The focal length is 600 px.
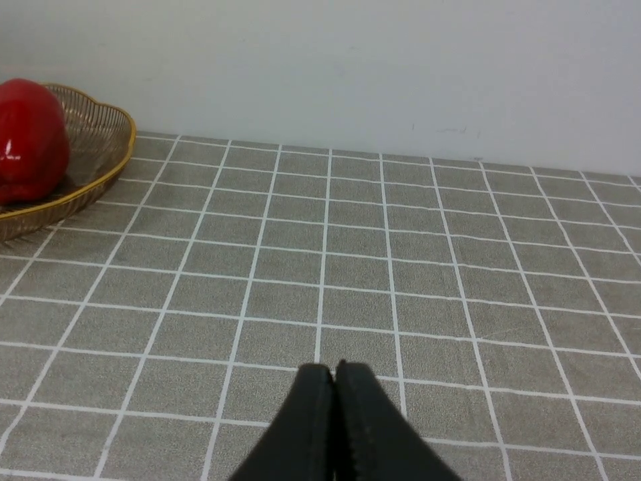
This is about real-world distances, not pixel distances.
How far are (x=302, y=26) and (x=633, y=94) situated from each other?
287 mm

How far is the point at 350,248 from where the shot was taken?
0.427m

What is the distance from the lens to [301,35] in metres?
0.509

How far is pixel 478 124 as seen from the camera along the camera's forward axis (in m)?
0.548

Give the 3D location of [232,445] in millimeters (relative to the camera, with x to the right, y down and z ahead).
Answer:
(-41, 95, 280)

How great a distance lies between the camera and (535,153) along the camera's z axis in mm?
561

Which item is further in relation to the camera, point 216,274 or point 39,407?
point 216,274

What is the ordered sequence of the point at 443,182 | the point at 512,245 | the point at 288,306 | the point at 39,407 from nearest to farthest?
the point at 39,407 < the point at 288,306 < the point at 512,245 < the point at 443,182

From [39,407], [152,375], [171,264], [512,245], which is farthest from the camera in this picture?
[512,245]

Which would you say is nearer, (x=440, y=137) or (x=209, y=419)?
(x=209, y=419)

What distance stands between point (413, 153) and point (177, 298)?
11.41 inches

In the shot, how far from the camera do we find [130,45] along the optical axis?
526 mm

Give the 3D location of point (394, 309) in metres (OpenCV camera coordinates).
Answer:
(0.045, 0.043, 0.373)

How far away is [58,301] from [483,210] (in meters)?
0.320

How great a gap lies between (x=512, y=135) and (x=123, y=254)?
1.166ft

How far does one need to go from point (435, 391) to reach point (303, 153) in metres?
0.295

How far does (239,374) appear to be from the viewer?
317 millimetres

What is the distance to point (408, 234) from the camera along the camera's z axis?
0.451 m

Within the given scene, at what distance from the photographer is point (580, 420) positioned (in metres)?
0.309

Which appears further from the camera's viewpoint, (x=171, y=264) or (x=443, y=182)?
(x=443, y=182)

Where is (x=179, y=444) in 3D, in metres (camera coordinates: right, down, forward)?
(-0.065, 0.094, 0.278)

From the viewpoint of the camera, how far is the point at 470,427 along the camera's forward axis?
30.0 centimetres

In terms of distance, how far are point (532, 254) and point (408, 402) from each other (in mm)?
184
